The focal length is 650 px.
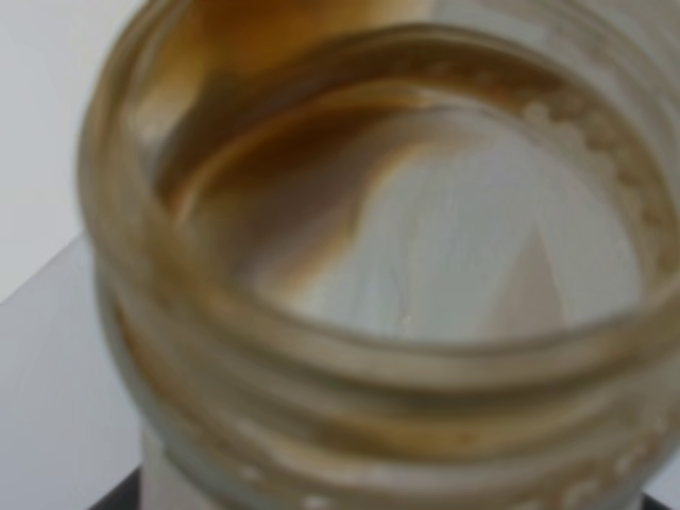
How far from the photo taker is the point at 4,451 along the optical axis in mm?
370

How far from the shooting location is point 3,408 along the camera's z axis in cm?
37.0

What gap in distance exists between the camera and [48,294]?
351 millimetres
